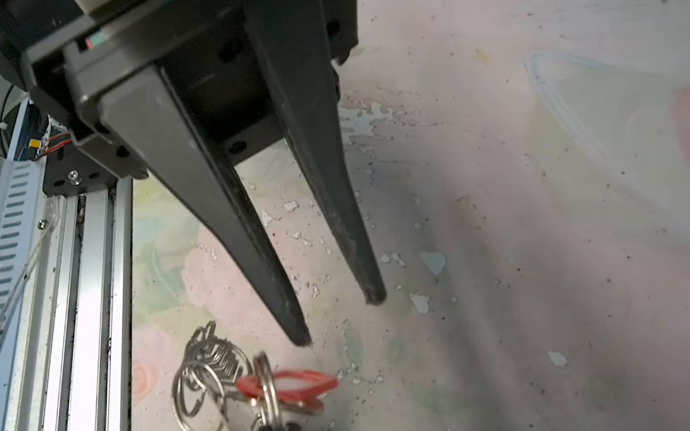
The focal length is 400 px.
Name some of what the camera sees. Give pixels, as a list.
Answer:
- small orange-red plastic key tag (289,383)
- key ring (206,386)

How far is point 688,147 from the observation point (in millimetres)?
412

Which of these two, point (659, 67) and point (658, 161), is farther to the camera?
point (659, 67)

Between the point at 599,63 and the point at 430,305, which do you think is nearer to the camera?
the point at 430,305

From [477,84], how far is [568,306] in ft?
0.71

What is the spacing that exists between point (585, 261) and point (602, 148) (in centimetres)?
11.1

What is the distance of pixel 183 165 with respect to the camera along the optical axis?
0.339 feet

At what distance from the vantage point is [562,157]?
40.0cm

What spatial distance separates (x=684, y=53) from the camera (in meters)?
0.47

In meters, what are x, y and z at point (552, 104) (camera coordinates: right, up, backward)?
(0.192, 0.100, -0.430)

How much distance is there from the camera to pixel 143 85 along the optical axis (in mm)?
102

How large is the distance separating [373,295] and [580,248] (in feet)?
0.99

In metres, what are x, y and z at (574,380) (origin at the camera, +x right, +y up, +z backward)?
(0.152, -0.105, -0.311)

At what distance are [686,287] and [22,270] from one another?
1.762 feet

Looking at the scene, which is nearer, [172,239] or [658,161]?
[172,239]

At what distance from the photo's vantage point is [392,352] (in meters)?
0.31

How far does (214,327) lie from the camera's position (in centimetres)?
30.7

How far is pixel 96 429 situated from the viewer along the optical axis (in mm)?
267
